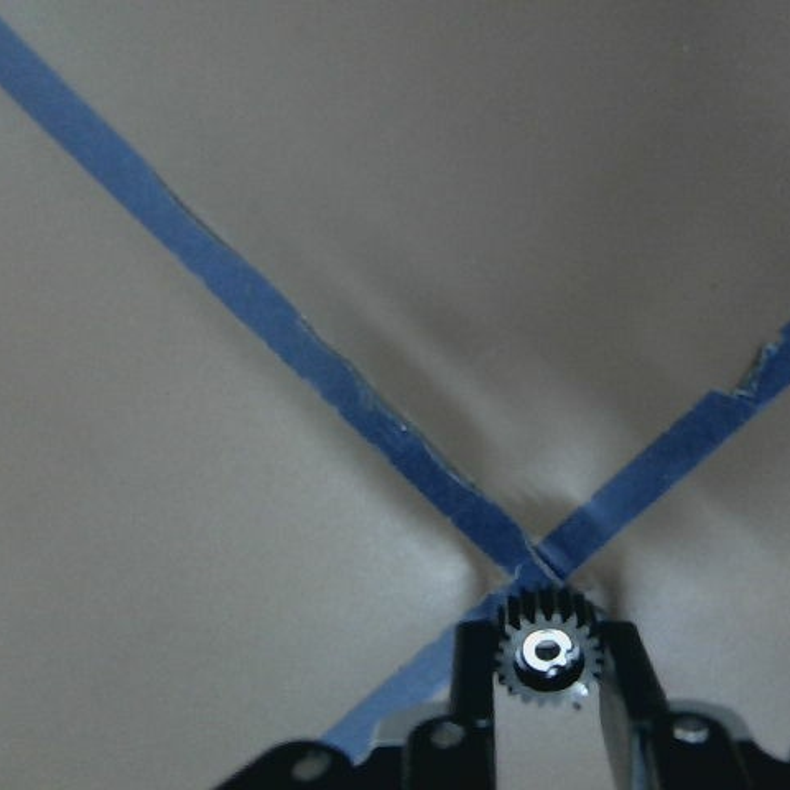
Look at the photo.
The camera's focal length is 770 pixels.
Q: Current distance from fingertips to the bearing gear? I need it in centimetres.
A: about 1.4 cm
